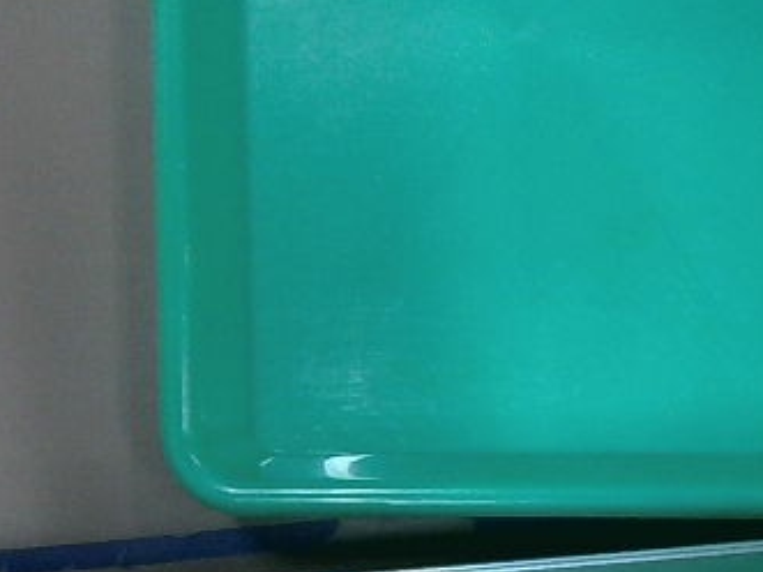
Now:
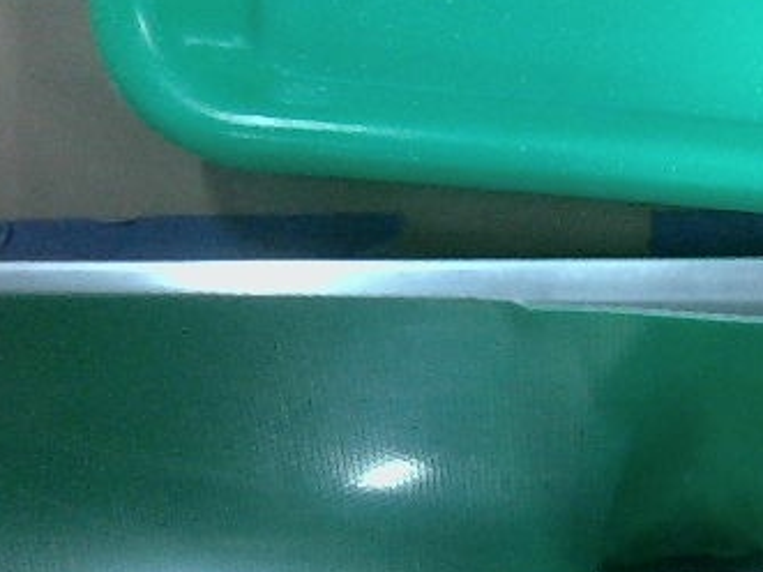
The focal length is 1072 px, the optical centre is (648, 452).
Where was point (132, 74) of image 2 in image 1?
[185, 475]
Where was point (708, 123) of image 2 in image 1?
[498, 461]
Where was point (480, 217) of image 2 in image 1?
[381, 519]
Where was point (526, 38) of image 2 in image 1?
[398, 420]
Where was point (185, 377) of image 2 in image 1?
out of view
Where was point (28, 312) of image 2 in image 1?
out of view
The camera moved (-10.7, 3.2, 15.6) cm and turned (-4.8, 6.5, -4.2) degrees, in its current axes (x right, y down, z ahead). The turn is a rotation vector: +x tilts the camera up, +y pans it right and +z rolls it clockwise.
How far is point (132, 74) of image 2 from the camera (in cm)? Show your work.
Match in image 1: (185, 475)
Lens distortion: small
Corrected for the turn = (185, 475) rotated by (4.8, -6.5, 4.2) degrees = (34, 343)
Shift in y = 343 - 74 = 269 px
Pixels from centre = 343 - 452 = -109 px
Depth = (focal length × move down - pixels from centre × move ahead) / shift = (1072 × 3.2 - (-109) × 15.6) / 269 = (3430.4 - (-1700.4)) / 269 = 5130.8 / 269 = 19.1 cm
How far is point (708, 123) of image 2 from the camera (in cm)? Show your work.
Match in image 1: (498, 461)
Lens distortion: small
Corrected for the turn = (498, 461) rotated by (4.8, -6.5, 4.2) degrees = (374, 354)
Shift in x = 374 - 708 = -334 px
Pixels from centre = 374 - 648 = -274 px
Depth = (focal length × move right - pixels from centre × move ahead) / shift = (1072 × (-10.7) - (-274) × 15.6) / (-334) = (-11470.4 - (-4274.4)) / (-334) = -7196 / (-334) = 21.5 cm
